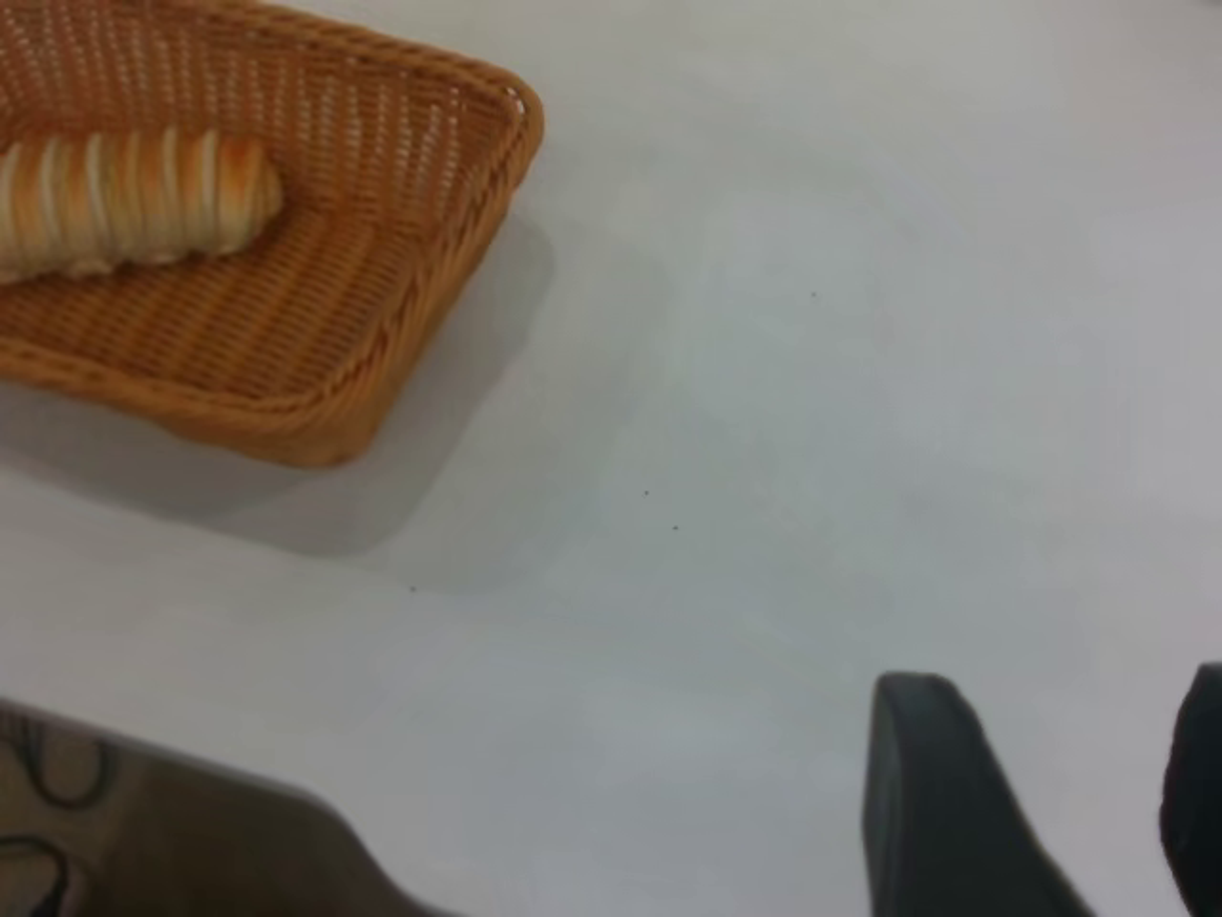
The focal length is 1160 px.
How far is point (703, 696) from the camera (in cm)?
43.5
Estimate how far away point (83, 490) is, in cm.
47.4
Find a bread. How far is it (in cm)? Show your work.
Position in the image: (96, 201)
Endpoints: (132, 133), (143, 263)
Size in the image = √((143 − 132)² + (263 − 133)²) = 130 px
Real size ≈ 5.4 cm
Depth = focal length × real size / size in the image = 1160 × 5.4 / 130 = 48.2 cm
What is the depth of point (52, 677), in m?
0.434
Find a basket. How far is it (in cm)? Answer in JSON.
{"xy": [273, 352], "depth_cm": 49.3}
